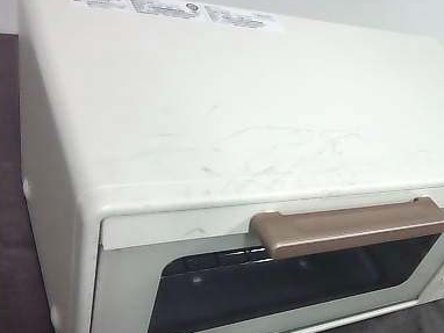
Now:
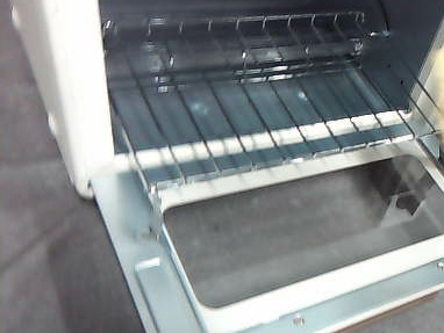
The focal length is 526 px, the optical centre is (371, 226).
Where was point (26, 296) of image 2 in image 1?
out of view
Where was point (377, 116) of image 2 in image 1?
[376, 295]
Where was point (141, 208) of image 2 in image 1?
out of view
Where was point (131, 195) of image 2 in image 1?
out of view
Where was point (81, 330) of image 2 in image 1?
out of view
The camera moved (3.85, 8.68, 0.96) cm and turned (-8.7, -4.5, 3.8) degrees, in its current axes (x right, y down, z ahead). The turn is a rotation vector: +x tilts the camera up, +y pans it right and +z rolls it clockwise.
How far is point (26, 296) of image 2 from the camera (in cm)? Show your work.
Same point in image 1: out of view, so can't triangulate
Estimated depth ≈ 33.5 cm
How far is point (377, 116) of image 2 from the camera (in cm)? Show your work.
Same point in image 1: (376, 295)
Lens distortion: small
Corrected for the turn = (376, 295) rotated by (8.7, 4.5, -3.8) degrees = (419, 213)
Parallax in y = 213 − 116 = 97 px
Pixels from centre = 213 − 226 = -13 px
Depth = (focal length × move down − pixels from centre × move ahead) / parallax = (526 × 8.68 − (-13) × 0.96) / 97 = (4565.68 − (-12.48)) / 97 = 4578.16 / 97 = 47.2 cm
